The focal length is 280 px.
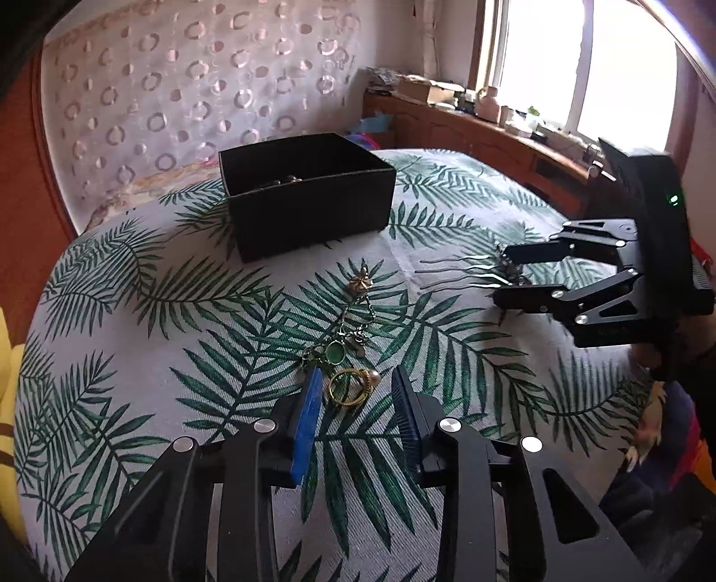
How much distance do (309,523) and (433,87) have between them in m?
1.93

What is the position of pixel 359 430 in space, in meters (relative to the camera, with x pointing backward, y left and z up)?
(-0.121, -0.001, -0.059)

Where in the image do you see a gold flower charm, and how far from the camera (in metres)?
(360,281), 0.184 metres

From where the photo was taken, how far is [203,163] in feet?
3.57

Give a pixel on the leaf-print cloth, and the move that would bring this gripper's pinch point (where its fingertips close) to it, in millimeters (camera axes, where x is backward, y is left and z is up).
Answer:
[134, 313], offset (-23, 163, 29)

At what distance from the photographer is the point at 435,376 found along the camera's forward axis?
0.467 ft

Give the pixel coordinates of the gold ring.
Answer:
(349,387)

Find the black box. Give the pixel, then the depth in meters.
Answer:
[309,196], 0.176 meters

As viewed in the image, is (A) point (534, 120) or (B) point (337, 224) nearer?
(B) point (337, 224)

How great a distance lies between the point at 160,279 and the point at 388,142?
1.92 metres

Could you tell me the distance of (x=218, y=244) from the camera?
8.15 inches

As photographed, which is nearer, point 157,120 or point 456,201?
point 456,201

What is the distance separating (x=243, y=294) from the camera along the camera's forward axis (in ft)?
0.57

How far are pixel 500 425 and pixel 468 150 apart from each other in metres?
1.56

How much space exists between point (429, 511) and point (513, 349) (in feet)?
0.37

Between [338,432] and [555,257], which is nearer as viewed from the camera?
[338,432]

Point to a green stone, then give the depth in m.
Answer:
[334,354], 0.148 m

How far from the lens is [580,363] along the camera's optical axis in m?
0.15

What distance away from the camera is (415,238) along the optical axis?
8.83 inches

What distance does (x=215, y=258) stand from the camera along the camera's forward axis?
0.639ft

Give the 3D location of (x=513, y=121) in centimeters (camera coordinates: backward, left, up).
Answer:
(-107.5, -84.8, 100.1)

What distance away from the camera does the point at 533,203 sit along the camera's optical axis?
1.048 ft
